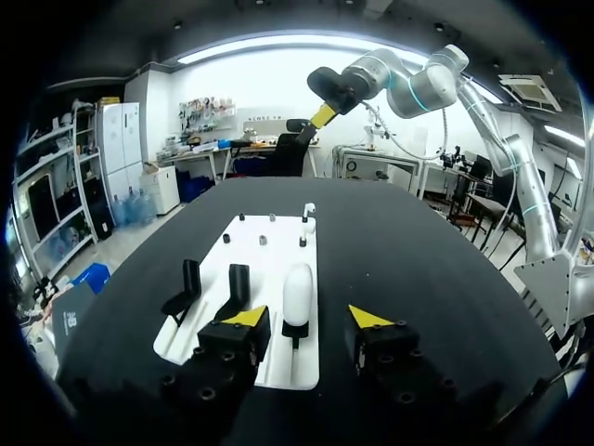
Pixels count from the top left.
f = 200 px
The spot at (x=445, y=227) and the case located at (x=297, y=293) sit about 43 centimetres from each other.
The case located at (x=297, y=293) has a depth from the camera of 14 centimetres.
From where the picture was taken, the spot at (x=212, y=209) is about 43 centimetres away.
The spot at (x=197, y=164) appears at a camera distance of 280 centimetres.
